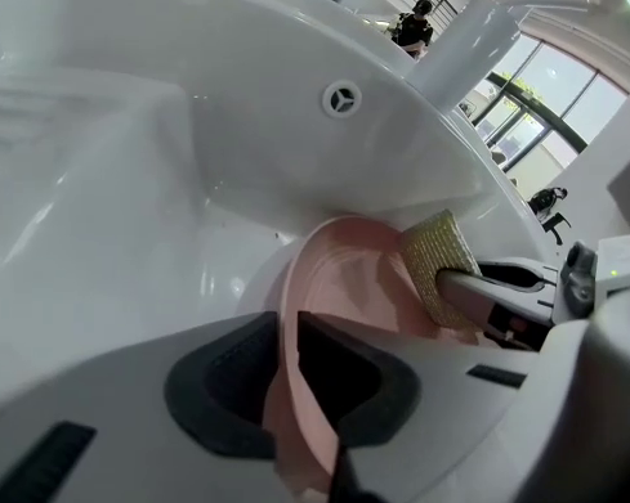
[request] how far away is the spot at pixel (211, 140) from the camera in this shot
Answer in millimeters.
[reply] ~106 mm
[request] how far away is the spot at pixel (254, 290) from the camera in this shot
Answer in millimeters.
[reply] ~147 mm
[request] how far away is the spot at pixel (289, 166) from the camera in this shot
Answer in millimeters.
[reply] ~141 mm
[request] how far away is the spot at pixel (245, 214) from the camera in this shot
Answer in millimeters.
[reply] ~151 mm
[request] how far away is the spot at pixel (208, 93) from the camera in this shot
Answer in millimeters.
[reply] ~81 mm
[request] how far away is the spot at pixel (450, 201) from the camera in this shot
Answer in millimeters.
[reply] ~217 mm
